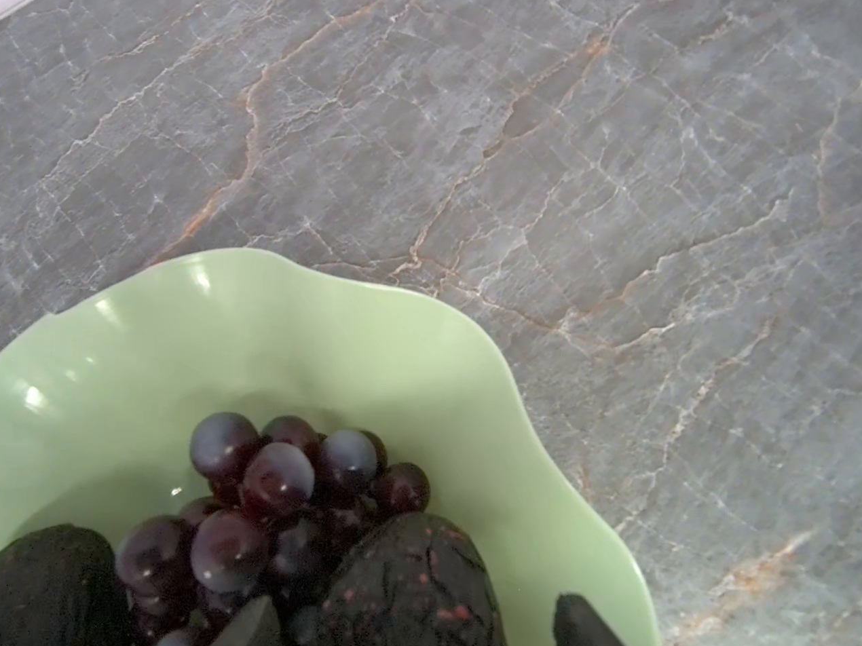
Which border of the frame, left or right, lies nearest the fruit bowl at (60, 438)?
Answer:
Left.
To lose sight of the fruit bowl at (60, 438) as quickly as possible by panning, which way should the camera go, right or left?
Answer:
Right.
